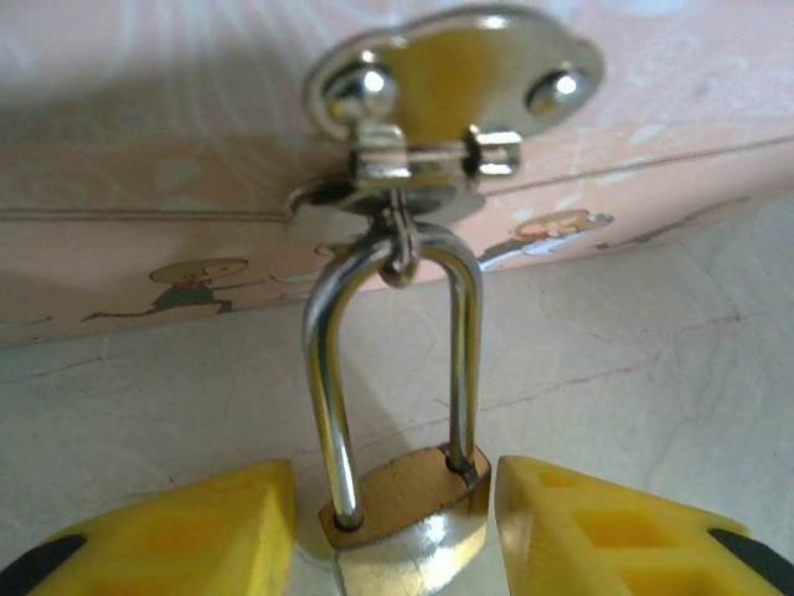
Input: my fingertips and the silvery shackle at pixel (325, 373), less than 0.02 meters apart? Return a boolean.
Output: false
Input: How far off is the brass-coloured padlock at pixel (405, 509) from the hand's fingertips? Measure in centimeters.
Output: 2.0
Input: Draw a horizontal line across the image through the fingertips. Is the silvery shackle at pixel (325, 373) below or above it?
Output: above
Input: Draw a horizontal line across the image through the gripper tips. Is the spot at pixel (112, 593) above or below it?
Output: below
